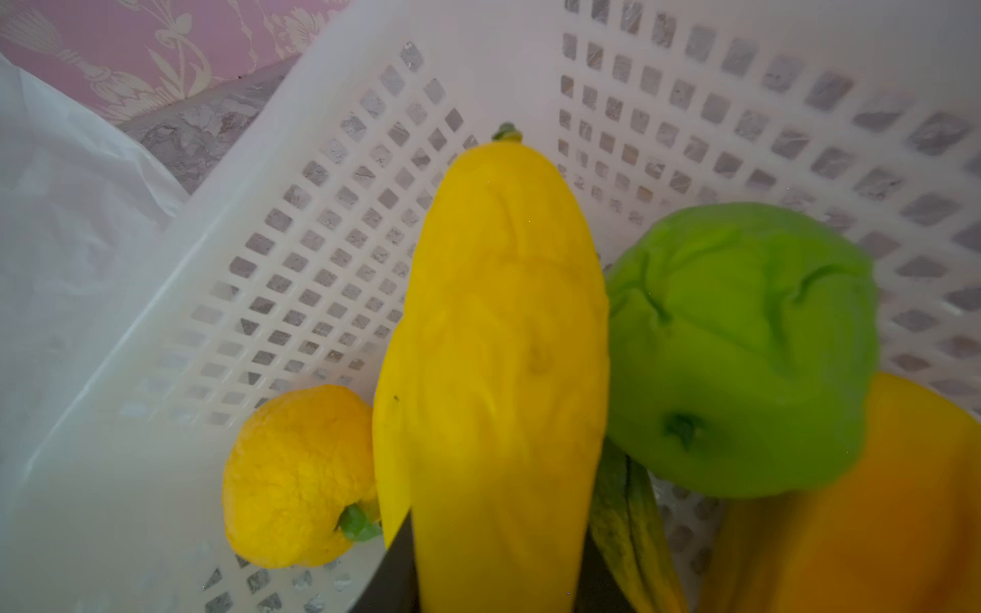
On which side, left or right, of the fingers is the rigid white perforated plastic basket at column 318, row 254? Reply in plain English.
To bring the tool in line with the rigid white perforated plastic basket at column 318, row 254, nudge it left.

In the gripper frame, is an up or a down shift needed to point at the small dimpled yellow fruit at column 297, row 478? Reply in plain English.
For pointing at the small dimpled yellow fruit at column 297, row 478, the required vertical shift in gripper coordinates is down.

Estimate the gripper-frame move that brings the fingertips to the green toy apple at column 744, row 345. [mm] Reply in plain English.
In the end effector's own frame, reaching the green toy apple at column 744, row 345 takes a move of 57 millimeters right, 44 millimeters up and 2 millimeters forward.

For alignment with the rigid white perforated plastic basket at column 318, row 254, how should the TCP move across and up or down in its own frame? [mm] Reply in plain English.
The in-plane displacement from the gripper axis to the rigid white perforated plastic basket at column 318, row 254 amounts to 69 millimeters left and 39 millimeters up.

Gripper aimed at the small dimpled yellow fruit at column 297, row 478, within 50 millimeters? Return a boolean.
False

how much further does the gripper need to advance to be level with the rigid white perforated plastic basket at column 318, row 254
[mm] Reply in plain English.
Depth-wise, along the approach, the rigid white perforated plastic basket at column 318, row 254 lies in front of the fingers by 72 millimeters.

